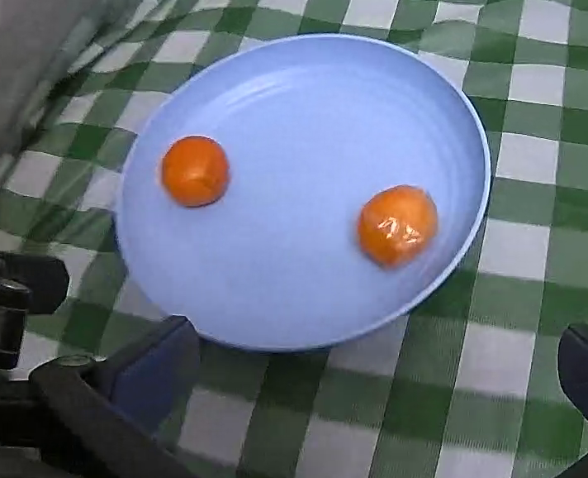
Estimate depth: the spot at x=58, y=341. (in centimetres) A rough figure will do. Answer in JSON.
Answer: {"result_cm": 33}
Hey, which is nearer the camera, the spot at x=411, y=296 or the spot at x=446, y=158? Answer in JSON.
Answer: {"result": "spot at x=411, y=296"}
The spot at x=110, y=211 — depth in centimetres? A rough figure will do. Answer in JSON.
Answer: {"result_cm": 36}
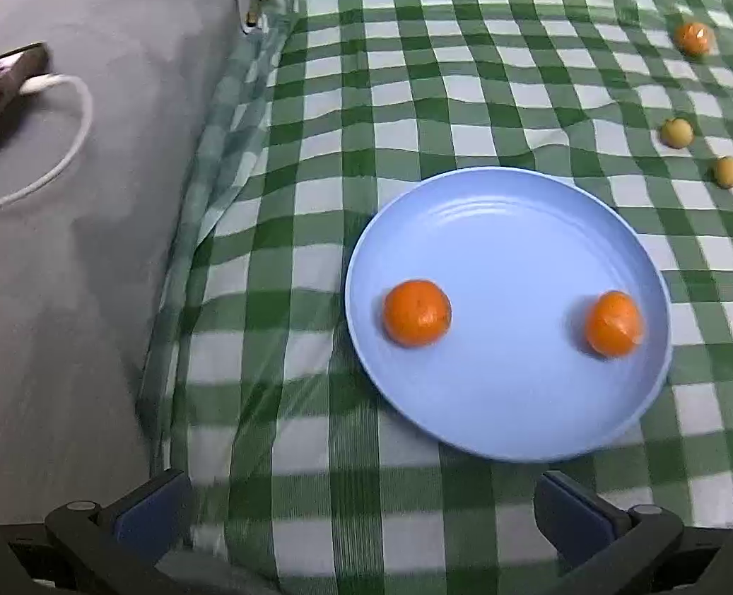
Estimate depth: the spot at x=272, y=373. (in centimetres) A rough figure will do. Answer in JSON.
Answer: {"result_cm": 30}
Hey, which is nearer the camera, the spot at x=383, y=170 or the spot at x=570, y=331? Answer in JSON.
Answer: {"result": "spot at x=570, y=331"}
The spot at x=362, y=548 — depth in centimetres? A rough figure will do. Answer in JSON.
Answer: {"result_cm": 26}
